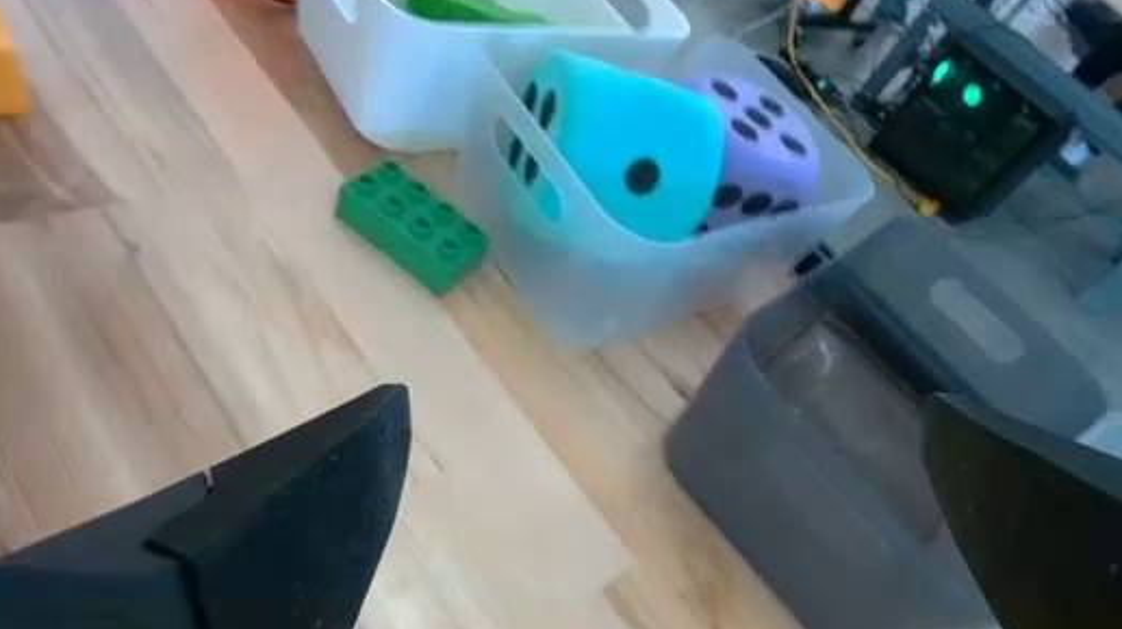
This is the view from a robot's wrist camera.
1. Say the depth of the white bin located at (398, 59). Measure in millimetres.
That's 320 mm.
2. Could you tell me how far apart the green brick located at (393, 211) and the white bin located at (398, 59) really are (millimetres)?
Looks like 71 mm.
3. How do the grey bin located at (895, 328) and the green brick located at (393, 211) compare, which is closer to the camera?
The green brick, by the look of it.
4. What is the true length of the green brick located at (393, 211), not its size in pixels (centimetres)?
It comes to about 6.6 cm.
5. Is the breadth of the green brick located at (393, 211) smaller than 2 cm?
no
